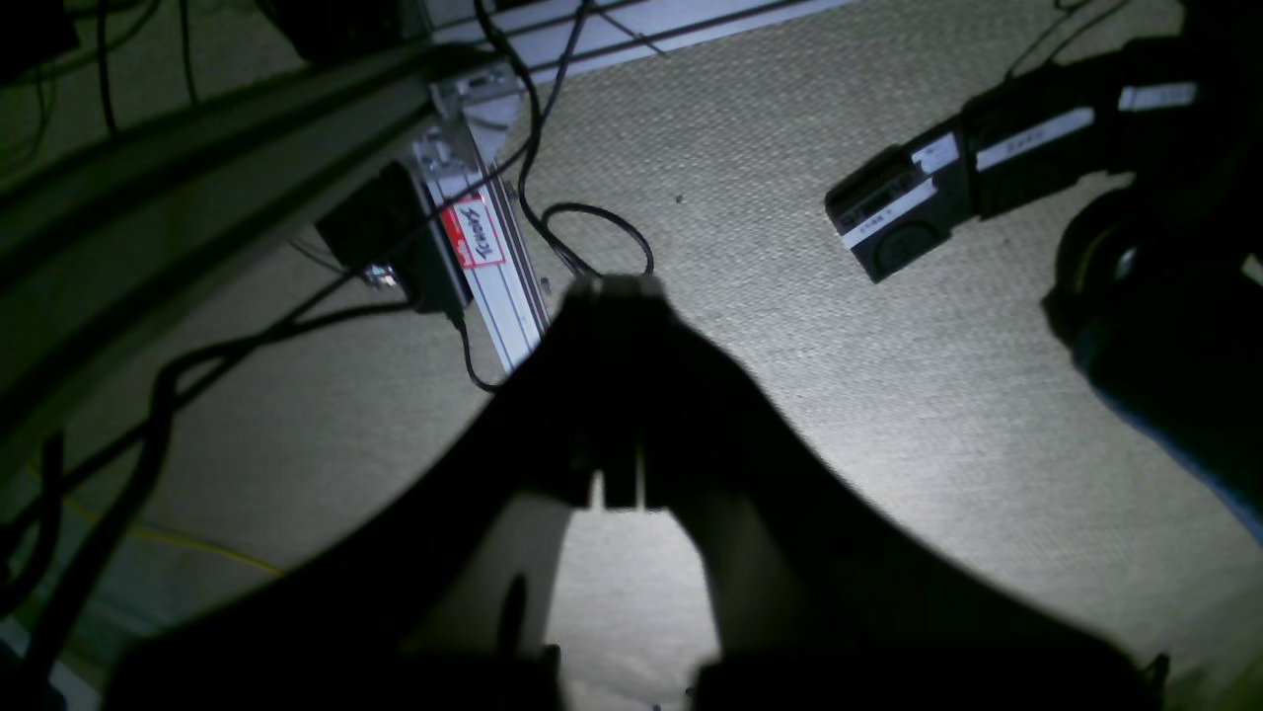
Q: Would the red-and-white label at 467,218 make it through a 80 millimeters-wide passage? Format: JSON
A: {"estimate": true}
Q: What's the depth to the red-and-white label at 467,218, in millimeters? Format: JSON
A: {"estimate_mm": 576}
